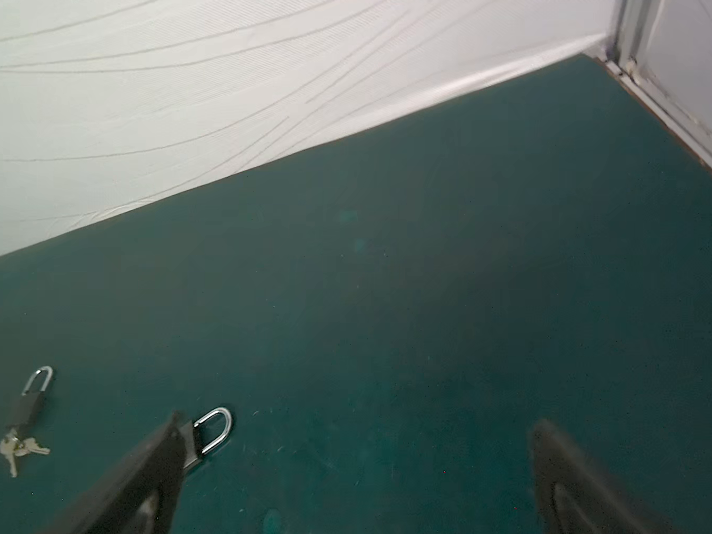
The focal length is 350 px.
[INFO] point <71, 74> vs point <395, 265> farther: point <71, 74>
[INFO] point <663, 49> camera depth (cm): 36.2
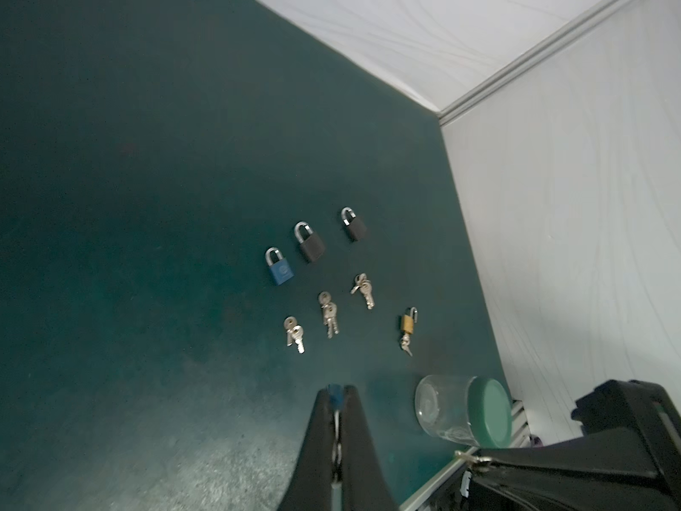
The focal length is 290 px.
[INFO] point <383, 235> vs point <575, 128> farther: point <575, 128>
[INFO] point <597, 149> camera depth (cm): 60.7
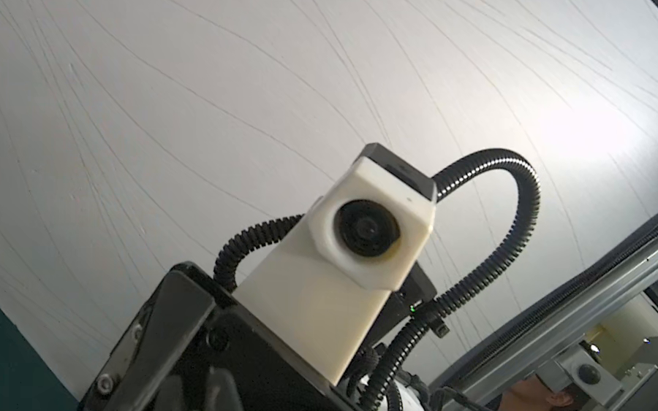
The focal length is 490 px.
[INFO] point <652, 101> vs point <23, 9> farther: point <652, 101>
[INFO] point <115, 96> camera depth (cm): 67.4
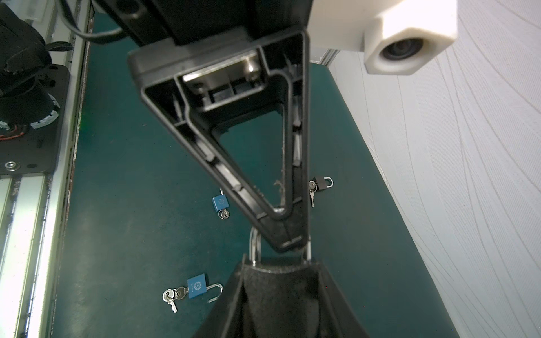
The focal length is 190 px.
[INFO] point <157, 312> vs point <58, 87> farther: point <58, 87>
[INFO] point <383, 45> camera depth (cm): 9.2
